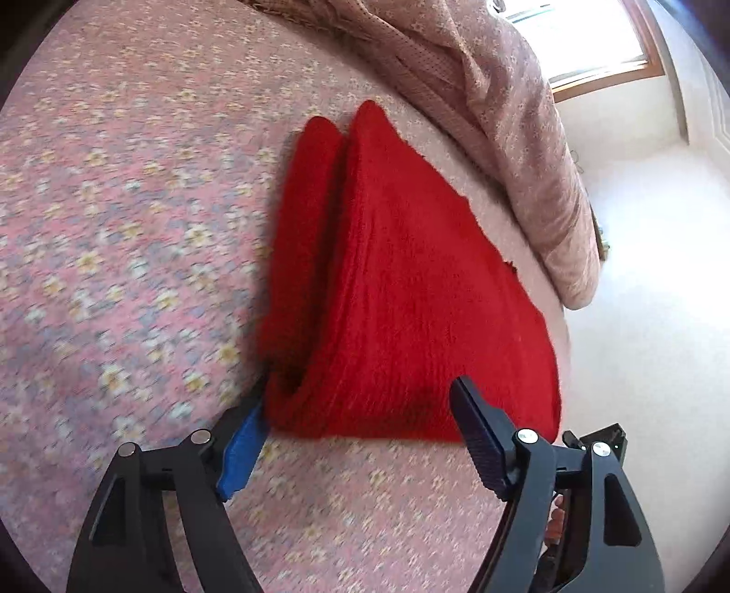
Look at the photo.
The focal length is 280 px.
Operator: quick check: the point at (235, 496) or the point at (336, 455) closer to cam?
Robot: the point at (235, 496)
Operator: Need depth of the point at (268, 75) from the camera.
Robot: 13.9 cm
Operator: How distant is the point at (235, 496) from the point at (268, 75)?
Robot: 24.6 cm
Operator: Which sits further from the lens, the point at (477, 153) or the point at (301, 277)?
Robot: the point at (477, 153)
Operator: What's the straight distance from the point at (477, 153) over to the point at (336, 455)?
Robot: 39.8 cm
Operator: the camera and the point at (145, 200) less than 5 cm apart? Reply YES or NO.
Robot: NO
